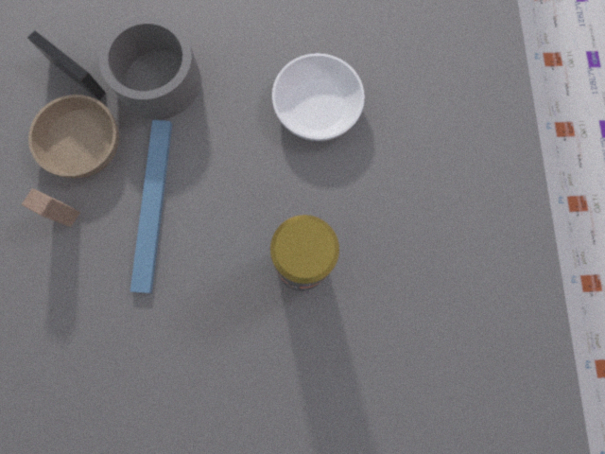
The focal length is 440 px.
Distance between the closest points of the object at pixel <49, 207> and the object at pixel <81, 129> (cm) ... 2.4
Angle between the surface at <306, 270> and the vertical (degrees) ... 90
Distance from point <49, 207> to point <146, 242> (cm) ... 9.4
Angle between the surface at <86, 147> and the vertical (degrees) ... 90
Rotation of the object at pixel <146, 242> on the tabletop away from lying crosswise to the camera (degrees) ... 87
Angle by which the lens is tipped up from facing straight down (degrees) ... 11
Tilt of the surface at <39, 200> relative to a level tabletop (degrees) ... 0
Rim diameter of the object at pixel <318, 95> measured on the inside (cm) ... 9.4
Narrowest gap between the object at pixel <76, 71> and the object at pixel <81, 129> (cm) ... 0.7
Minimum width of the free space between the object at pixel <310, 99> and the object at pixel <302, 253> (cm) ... 10.5
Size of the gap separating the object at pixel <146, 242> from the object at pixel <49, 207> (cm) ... 6.6
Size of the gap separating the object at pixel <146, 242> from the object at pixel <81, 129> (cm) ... 3.2
